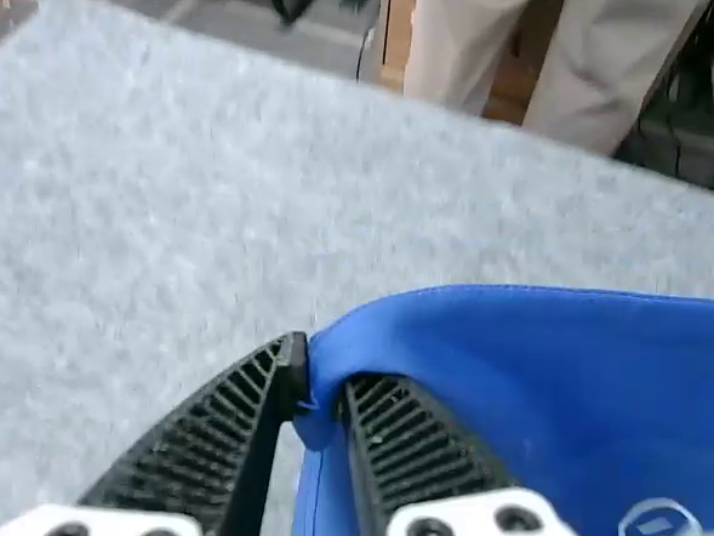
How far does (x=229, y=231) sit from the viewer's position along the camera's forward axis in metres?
0.33

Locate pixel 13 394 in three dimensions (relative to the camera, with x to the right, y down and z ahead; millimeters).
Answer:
(-176, 65, 279)

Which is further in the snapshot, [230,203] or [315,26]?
[315,26]

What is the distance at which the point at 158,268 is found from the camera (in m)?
0.31

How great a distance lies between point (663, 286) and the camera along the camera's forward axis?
0.977 ft

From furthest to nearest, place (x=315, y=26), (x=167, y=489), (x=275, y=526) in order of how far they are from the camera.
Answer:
(x=315, y=26) > (x=275, y=526) > (x=167, y=489)

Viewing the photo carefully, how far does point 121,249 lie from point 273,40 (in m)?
0.94

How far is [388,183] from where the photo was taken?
338 millimetres

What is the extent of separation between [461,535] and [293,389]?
0.174ft

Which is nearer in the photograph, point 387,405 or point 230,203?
point 387,405

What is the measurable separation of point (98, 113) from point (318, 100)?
154mm

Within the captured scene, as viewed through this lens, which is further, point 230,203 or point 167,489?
point 230,203

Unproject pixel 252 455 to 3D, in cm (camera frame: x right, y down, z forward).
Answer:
(-1.8, 3.2, 9.4)

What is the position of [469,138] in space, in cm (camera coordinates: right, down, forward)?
(7.1, -8.2, 35.2)

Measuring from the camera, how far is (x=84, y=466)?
0.26 meters

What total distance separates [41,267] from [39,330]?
0.04 m

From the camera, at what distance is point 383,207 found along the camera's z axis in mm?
329

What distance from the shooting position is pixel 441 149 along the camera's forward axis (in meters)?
0.35

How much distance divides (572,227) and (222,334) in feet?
0.67

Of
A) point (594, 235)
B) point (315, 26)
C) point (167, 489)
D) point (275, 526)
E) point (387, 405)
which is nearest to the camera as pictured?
point (167, 489)

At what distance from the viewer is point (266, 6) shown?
1.19m

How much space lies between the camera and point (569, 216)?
0.32m

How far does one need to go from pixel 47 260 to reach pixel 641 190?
0.35 metres
